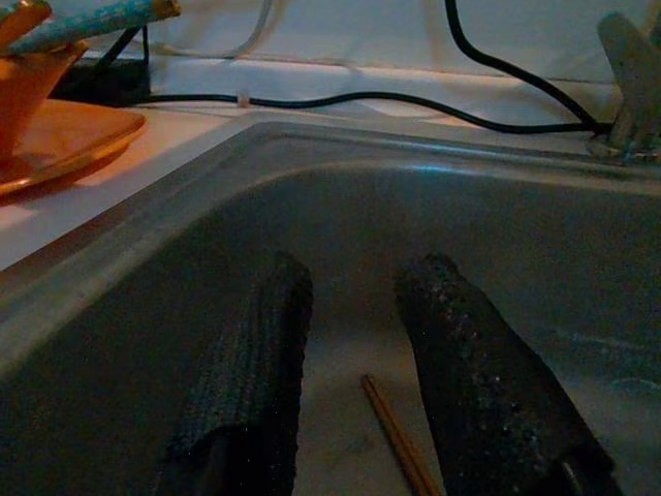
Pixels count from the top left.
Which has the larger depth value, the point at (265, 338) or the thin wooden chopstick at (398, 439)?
The thin wooden chopstick at (398, 439).
